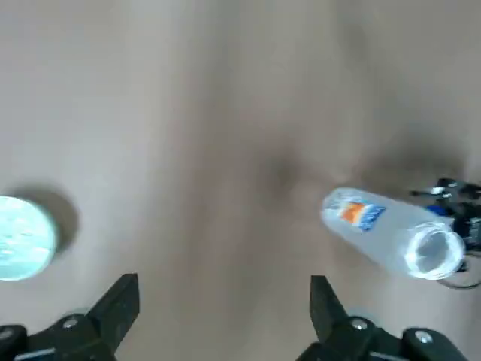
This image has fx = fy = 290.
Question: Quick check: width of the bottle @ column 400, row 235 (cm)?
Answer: 8.6 cm

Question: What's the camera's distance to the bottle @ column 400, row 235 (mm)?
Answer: 339 mm

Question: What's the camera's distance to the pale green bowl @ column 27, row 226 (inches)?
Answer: 19.1 in

